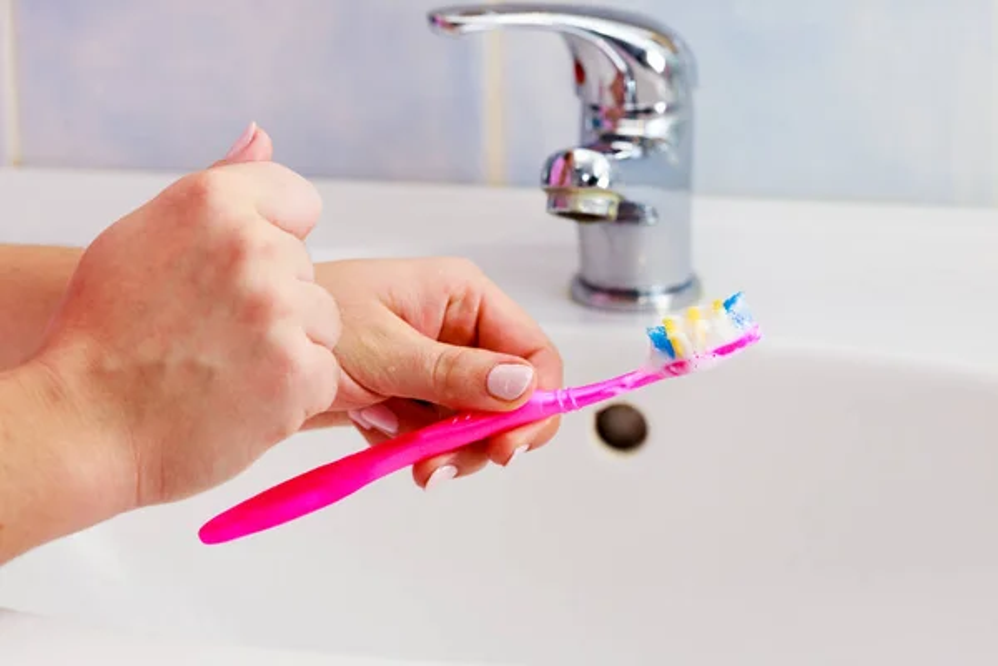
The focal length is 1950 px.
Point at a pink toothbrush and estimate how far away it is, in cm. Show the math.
Location: (468, 428)
Edges: (198, 533), (752, 318)
Span in pixels = √((752 - 198)² + (533 - 318)²) = 594 px
True span ≈ 18.2 cm
Distance from the camera = focal length × true span / span in pixels = 1950 × 18.2 / 594 = 59.7 cm
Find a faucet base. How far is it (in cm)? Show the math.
Location: (637, 297)
Edges: (573, 297), (699, 297)
Span in pixels = 699 - 573 = 126 px
True span ≈ 4.9 cm
Distance from the camera = focal length × true span / span in pixels = 1950 × 4.9 / 126 = 75.8 cm
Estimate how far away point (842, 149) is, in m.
0.80
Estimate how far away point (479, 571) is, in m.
0.73
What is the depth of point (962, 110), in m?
0.79
